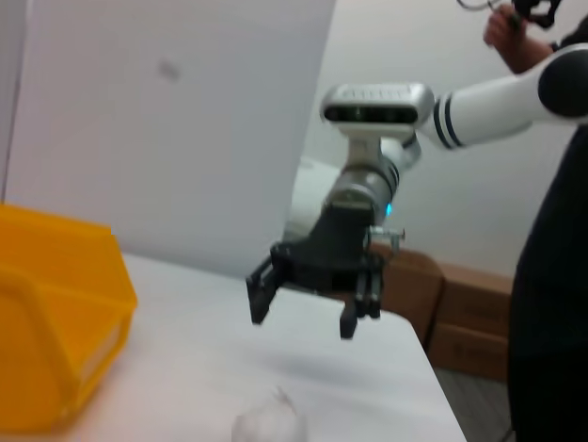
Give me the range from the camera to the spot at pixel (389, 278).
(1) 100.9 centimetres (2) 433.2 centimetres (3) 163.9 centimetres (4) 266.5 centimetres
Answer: (4) 266.5 centimetres
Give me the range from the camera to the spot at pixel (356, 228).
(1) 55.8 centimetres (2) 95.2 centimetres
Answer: (1) 55.8 centimetres
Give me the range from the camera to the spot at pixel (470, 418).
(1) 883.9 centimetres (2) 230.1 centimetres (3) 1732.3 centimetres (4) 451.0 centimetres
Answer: (2) 230.1 centimetres
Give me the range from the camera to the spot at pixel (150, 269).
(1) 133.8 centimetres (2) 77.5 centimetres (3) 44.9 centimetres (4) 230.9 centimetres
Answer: (2) 77.5 centimetres
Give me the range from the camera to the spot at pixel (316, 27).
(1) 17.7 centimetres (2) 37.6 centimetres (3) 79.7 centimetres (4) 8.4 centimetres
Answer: (3) 79.7 centimetres
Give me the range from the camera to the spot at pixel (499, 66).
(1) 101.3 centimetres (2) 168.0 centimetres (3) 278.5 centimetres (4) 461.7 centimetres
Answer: (3) 278.5 centimetres
